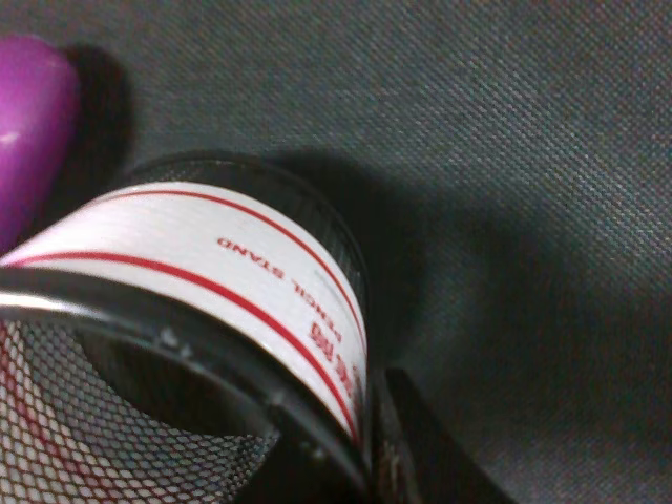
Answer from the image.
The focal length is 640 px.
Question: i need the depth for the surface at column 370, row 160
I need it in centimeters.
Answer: Maybe 20.7 cm.

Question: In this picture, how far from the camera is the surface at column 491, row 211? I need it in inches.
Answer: 8.2 in, roughly.

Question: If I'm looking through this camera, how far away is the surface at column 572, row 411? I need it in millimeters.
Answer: 216 mm.

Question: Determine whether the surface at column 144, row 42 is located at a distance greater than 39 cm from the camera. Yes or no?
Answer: no

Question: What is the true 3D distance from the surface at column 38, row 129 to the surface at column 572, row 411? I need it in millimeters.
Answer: Close to 187 mm.

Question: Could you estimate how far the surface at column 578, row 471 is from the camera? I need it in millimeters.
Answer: The depth is 218 mm.

